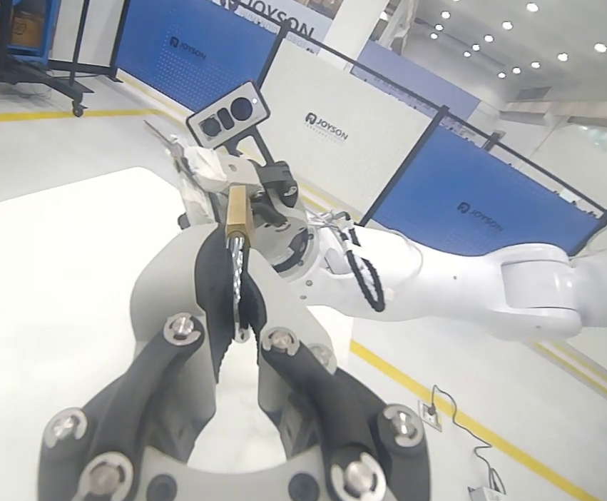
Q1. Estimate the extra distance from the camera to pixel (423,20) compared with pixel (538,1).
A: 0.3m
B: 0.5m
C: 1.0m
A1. C: 1.0m

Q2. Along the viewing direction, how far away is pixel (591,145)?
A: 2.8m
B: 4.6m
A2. B: 4.6m

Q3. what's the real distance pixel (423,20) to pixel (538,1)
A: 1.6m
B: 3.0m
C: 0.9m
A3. A: 1.6m

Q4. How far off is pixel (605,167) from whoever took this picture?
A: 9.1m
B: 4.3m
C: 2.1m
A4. B: 4.3m

